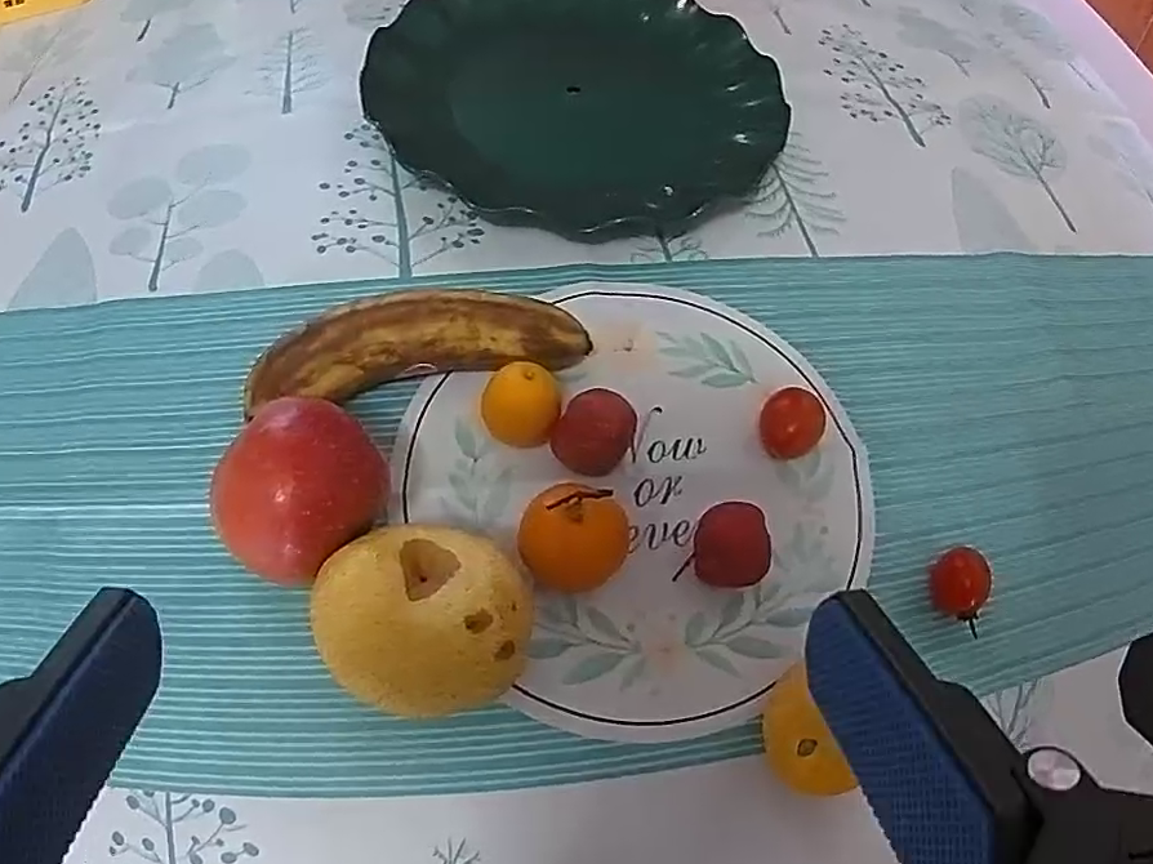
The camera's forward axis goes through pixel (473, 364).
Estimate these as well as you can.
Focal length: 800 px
Q: where is the apple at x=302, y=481 relative to the camera? answer as x, y, z in millimetres, using x right, y down, z forward.
A: -55, 35, 252
